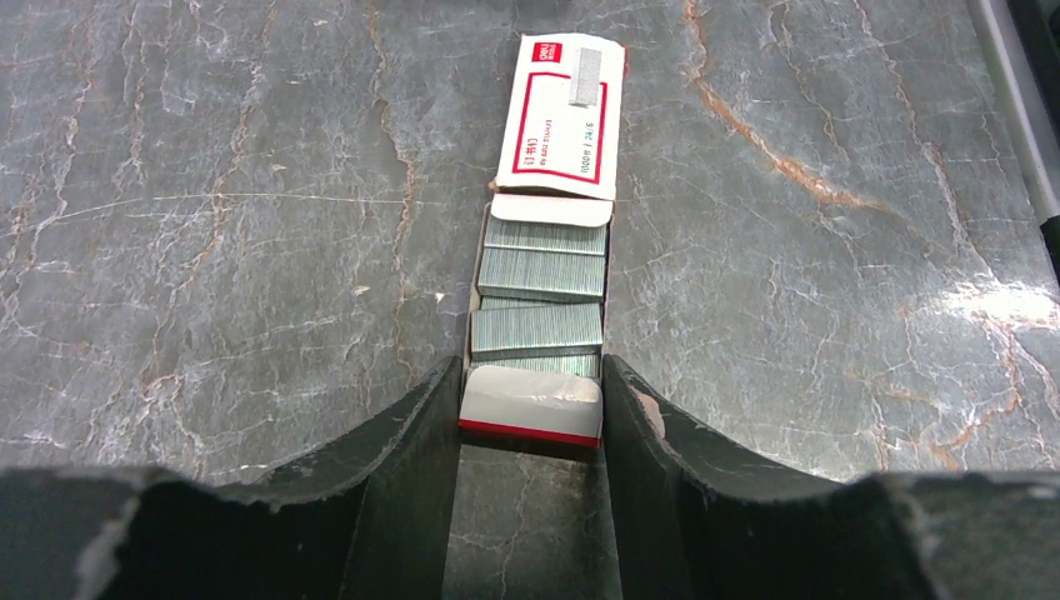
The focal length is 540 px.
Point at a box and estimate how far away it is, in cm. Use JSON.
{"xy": [561, 131], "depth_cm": 16.9}
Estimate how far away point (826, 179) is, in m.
0.186
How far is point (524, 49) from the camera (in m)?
0.185
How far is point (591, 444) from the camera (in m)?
0.133
